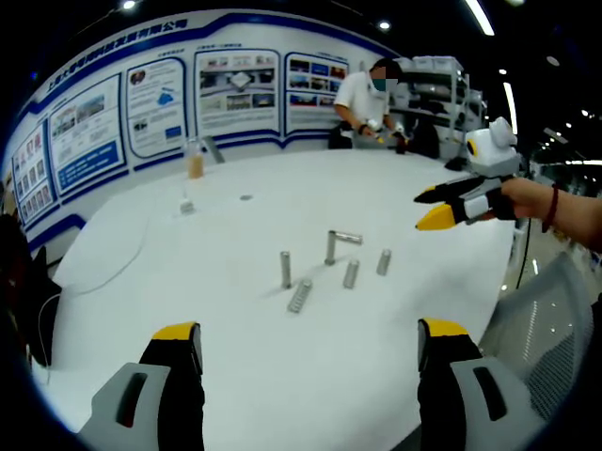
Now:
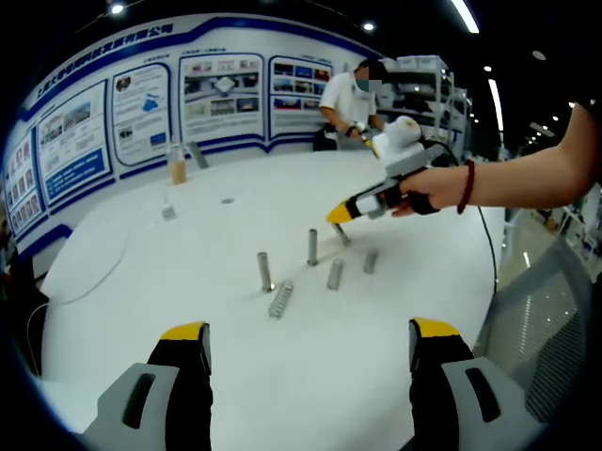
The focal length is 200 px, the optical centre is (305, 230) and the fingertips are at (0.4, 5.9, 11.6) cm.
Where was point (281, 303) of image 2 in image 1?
[300, 300]
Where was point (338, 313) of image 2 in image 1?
[352, 311]
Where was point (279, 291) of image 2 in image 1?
[298, 288]
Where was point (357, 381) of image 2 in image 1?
[369, 377]
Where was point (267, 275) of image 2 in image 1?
[288, 273]
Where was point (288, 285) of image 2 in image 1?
[306, 282]
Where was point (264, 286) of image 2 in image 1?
[284, 283]
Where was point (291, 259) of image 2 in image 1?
[309, 258]
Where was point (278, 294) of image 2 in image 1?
[297, 291]
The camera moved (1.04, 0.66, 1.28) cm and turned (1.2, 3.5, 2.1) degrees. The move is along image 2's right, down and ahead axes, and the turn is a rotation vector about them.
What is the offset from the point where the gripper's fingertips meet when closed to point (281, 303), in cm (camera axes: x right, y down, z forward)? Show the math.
In image 1: (300, 300)
Lens distortion: small
With the camera's turn undone = (300, 300) rotated by (-1.2, -3.5, -2.1) degrees = (290, 305)
Parallax in x = 290 − 281 = 9 px, too small to triangulate
Depth by eye ≈ 22.8 cm
Right of the camera ≈ -2.9 cm
Down from the camera ≈ 8.8 cm
Offset = (right, down, depth) − fingertips = (-2.9, 8.8, 22.8) − (0.4, 5.9, 11.6) = (-3.3, 2.9, 11.2) cm
Would closing now pinch that exact spot? no
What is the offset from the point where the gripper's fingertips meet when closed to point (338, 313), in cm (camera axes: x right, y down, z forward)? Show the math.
In image 1: (352, 311)
Lens distortion: small
With the camera's turn undone = (352, 311) rotated by (-1.2, -3.5, -2.1) degrees = (343, 313)
Parallax in x = 343 − 338 = 5 px, too small to triangulate
Depth by eye ≈ 22.3 cm
Right of the camera ≈ 3.9 cm
Down from the camera ≈ 9.9 cm
Offset = (right, down, depth) − fingertips = (3.9, 9.9, 22.3) − (0.4, 5.9, 11.6) = (3.5, 4.0, 10.7) cm
Would closing now pinch that exact spot? no
